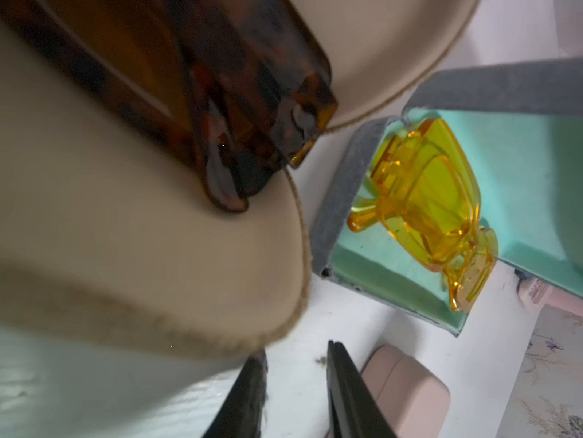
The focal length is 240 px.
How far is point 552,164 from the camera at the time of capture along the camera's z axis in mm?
72

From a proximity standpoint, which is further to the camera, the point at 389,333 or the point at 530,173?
the point at 389,333

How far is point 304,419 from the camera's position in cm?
12.5

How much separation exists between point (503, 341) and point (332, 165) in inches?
15.60

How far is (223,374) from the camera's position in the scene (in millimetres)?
94

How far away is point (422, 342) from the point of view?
0.18m

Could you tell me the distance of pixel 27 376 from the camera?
63 millimetres

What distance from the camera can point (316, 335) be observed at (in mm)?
117

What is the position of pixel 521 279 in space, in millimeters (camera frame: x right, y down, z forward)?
(303, 75, 310)

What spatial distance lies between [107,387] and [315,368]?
8.5 centimetres

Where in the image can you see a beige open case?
(106, 247)

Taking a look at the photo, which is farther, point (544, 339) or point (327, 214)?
point (544, 339)

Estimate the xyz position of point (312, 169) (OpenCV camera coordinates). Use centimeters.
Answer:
(0.8, -1.8, 9.7)

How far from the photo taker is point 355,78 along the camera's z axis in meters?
0.06

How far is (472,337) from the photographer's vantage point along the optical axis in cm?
25.0

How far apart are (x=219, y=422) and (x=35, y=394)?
4.7cm

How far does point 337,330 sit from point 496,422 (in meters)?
0.52

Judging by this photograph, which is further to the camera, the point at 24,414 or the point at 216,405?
the point at 216,405
